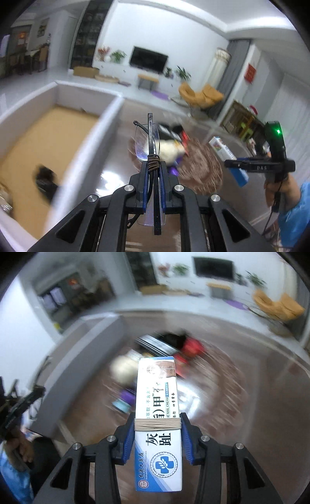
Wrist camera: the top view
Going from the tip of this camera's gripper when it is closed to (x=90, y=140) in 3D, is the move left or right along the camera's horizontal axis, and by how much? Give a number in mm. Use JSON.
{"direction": "left", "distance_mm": 111}

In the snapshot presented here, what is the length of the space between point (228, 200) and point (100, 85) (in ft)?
8.543

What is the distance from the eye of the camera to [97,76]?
2335mm

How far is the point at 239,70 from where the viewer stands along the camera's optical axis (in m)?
1.818

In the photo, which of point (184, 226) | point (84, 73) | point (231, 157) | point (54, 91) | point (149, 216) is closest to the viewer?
point (184, 226)

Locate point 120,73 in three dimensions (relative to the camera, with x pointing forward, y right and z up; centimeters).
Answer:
(255.8, -76.4, 147.3)

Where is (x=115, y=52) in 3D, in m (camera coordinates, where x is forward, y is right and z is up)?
(2.360, -0.907, 1.992)

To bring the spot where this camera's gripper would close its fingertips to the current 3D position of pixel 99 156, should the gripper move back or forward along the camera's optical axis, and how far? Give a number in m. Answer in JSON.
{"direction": "forward", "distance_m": 0.131}

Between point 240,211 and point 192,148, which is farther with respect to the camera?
point 192,148

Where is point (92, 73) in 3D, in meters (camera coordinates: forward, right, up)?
(2.233, -1.365, 1.388)

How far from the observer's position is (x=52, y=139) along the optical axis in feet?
0.794

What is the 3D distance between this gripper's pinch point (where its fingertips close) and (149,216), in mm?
139

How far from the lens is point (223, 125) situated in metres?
2.374

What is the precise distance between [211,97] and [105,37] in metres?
2.888

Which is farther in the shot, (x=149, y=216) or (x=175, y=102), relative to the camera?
(x=175, y=102)

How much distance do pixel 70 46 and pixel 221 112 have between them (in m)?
4.397

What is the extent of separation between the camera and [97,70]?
2384mm

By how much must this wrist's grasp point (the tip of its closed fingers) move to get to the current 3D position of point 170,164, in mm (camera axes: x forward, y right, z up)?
(171, 47, -43)

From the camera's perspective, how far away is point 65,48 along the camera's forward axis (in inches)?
82.27

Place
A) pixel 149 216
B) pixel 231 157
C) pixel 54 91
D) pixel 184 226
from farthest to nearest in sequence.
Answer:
pixel 54 91 > pixel 231 157 > pixel 149 216 > pixel 184 226

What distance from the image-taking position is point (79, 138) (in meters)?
0.292

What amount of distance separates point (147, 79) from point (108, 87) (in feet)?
2.972

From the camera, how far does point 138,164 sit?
0.298 metres

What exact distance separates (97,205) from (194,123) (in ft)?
2.130

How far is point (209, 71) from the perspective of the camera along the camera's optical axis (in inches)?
96.37

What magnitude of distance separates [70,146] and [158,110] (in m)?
0.470
